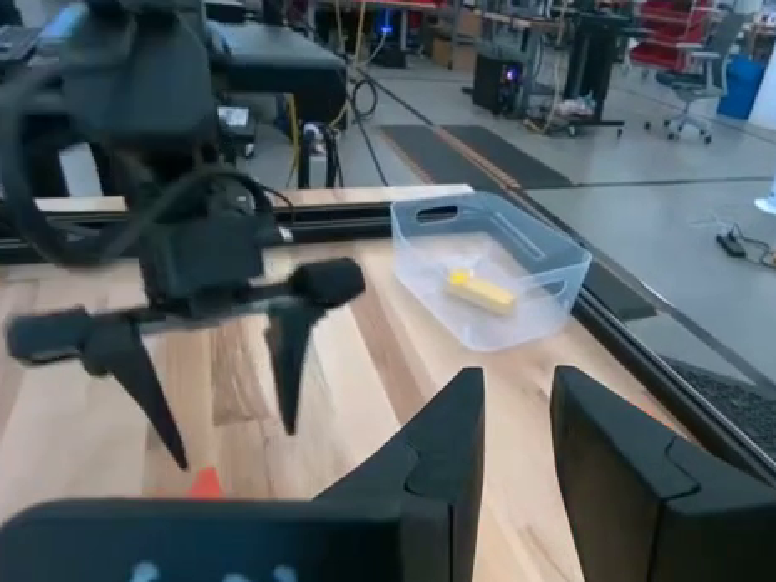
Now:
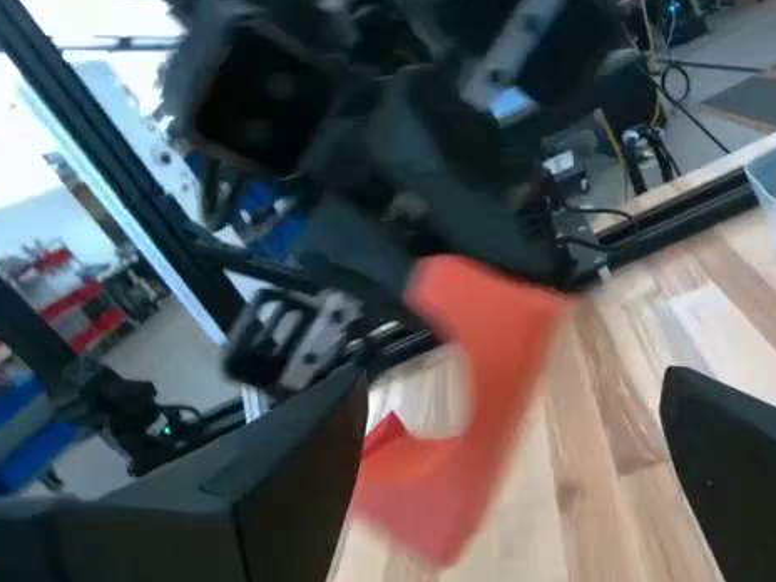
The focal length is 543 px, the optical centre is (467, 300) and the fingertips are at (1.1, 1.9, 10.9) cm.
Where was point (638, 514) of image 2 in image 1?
[222, 458]
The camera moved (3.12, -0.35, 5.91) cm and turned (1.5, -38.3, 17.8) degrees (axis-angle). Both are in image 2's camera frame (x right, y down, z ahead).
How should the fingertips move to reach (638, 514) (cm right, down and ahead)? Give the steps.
In image 1: (222, 458)
Lens distortion: small
Corrected for the turn = (222, 458) rotated by (-1.5, 38.3, -17.8) degrees = (658, 477)
Disparity in y = 477 - 514 = -37 px
Pixels from centre = 477 - 300 = 177 px
Depth = (focal length * move down - pixels from centre * move ahead) / disparity = (543 * (-0.35) - 177 * 5.91) / (-37) = (-190.05 - 1046.07) / (-37) = -1236.12 / (-37) = 33.4 cm
Right of the camera = (x - centre x) * depth / focal length = (638 - 467) * 33.4 / 543 = 10.5 cm
Down from the camera = (y - centre y) * depth / focal length = (514 - 300) * 33.4 / 543 = 13.2 cm
Offset = (right, down, depth) - fingertips = (10.5, 13.2, 33.4) - (1.1, 1.9, 10.9) = (9.4, 11.3, 22.5) cm
Between the fingers? no
